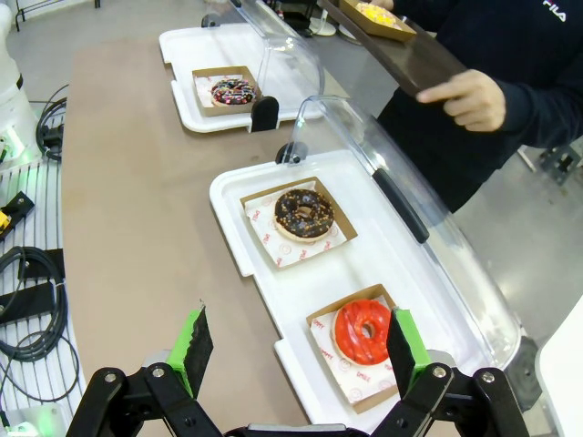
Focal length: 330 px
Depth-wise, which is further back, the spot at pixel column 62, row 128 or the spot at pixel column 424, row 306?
Of the spot at pixel column 62, row 128 and the spot at pixel column 424, row 306, the one sitting further away is the spot at pixel column 62, row 128.

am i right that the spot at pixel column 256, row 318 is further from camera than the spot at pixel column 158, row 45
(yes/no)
No

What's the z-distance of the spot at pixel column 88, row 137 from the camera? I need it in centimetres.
Measured from the camera, the spot at pixel column 88, row 137 is 54.3 cm away.

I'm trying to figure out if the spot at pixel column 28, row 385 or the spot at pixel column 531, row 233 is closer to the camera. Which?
Depth-wise, of the spot at pixel column 28, row 385 and the spot at pixel column 531, row 233, the nearer is the spot at pixel column 28, row 385.

